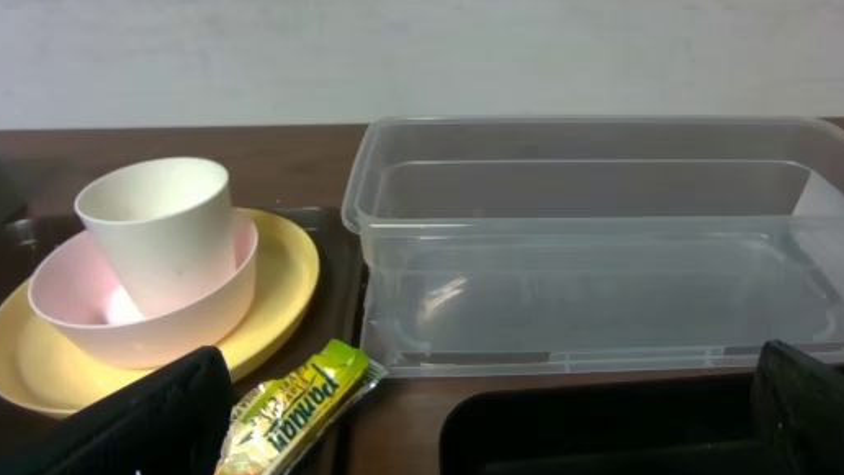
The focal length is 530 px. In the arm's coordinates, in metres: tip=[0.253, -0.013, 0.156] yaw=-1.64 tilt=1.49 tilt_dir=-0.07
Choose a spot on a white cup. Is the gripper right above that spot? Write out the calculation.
White cup: pixel (182, 248)
Where the gripper would land: below the image
Gap right in the image ≈ -0.166 m
Gap up in the image ≈ 0.173 m
Image right, in the arm's axes = (cos(yaw), sin(yaw)) = (cos(-1.64), sin(-1.64)) = (-0.069, -0.998)
Image up, in the arm's axes = (-sin(yaw), cos(yaw)) = (0.998, -0.069)
Move = gap right * image right + gap up * image up = -0.166 * (-0.069, -0.998) + 0.173 * (0.998, -0.069) = (0.184, 0.154) m
New position = tip + move = (0.253, -0.013) + (0.184, 0.154) = (0.437, 0.141) m
Distance to move = sqrt(0.184^2 + 0.154^2) = 0.240 m
Lined up (within 0.02 m)? 0.240 >= 0.02, so no
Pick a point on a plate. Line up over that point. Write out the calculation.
Plate: pixel (40, 372)
Where the gripper would land: below the image
Gap right in the image ≈ -0.243 m
Gap up in the image ≈ 0.137 m
Image right, in the arm's axes = (cos(yaw), sin(yaw)) = (cos(-1.64), sin(-1.64)) = (-0.069, -0.998)
Image up, in the arm's axes = (-sin(yaw), cos(yaw)) = (0.998, -0.069)
Move = gap right * image right + gap up * image up = -0.243 * (-0.069, -0.998) + 0.137 * (0.998, -0.069) = (0.153, 0.233) m
New position = tip + move = (0.253, -0.013) + (0.153, 0.233) = (0.406, 0.220) m
Distance to move = sqrt(0.153^2 + 0.233^2) = 0.279 m
Lined up already (within 0.02 m)? 0.279 >= 0.02, so no
